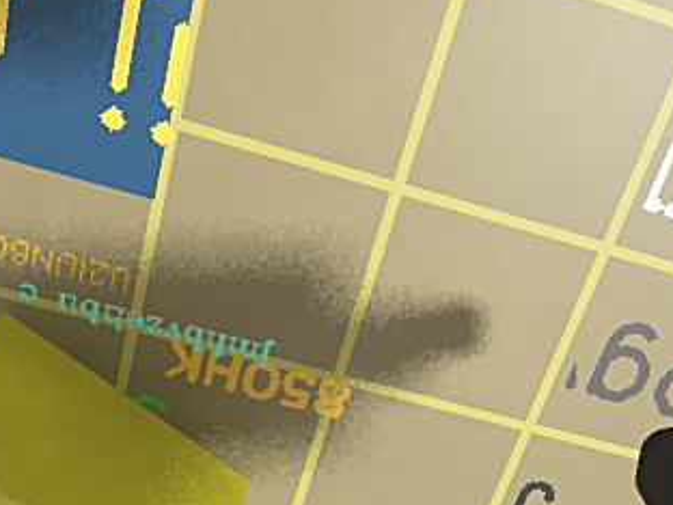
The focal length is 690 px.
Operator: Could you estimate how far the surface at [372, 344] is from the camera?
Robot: around 5.2 inches
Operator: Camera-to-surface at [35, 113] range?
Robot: around 4.8 inches
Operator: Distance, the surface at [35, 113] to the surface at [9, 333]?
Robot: around 1.6 inches
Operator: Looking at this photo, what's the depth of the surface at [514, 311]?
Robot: around 5.1 inches
